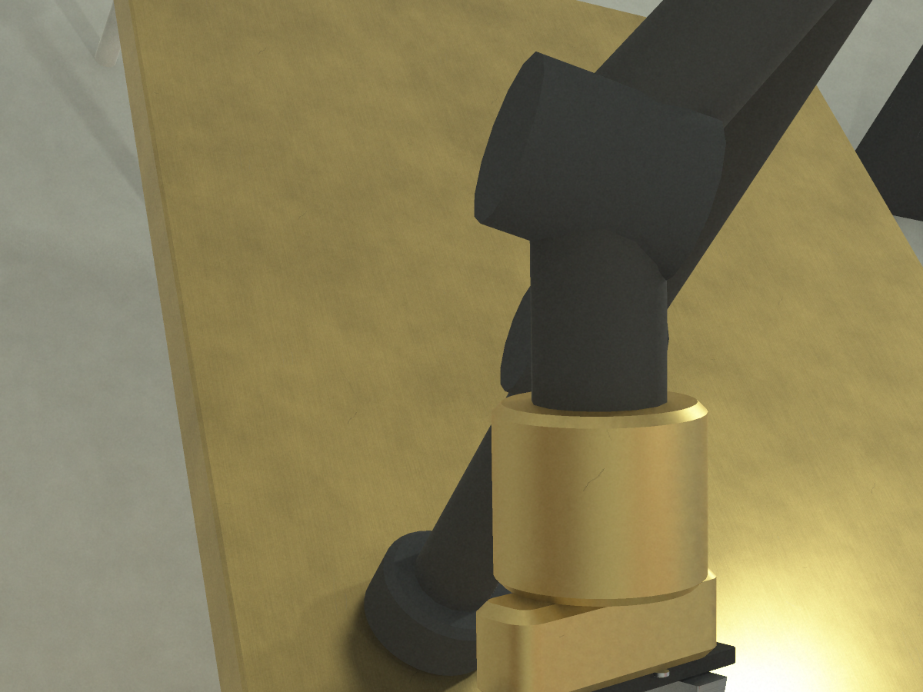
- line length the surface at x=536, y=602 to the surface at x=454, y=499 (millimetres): 343
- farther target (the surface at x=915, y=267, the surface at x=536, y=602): surface at x=915, y=267
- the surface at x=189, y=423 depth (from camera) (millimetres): 1026
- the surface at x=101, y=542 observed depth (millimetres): 1874
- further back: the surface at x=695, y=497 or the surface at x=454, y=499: surface at x=454, y=499
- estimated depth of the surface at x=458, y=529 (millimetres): 904
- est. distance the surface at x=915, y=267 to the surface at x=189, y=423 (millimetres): 644
